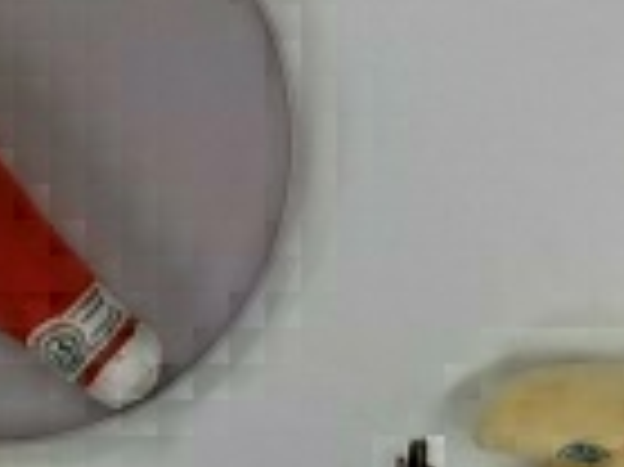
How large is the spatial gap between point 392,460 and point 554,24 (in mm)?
190

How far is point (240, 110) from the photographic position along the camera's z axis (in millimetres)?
566

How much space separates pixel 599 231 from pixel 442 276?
0.219ft

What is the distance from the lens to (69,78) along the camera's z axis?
559mm

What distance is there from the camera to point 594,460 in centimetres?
55.5

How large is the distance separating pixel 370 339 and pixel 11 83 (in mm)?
176

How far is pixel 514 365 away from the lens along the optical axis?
0.56 meters

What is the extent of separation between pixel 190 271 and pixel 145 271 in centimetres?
1.8

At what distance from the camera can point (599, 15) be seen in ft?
1.85

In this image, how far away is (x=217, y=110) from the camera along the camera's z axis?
1.859ft

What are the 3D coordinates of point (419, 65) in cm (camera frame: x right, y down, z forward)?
(4.4, -6.9, 57.1)

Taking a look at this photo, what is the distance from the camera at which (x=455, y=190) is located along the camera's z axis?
22.20 inches

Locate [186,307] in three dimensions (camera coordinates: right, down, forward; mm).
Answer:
(-50, 30, 557)

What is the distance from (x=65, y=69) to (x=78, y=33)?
0.60 inches

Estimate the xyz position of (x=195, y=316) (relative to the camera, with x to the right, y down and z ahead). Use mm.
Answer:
(-47, 33, 557)

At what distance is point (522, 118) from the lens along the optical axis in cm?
56.4

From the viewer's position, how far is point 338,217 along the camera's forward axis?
1.856 feet
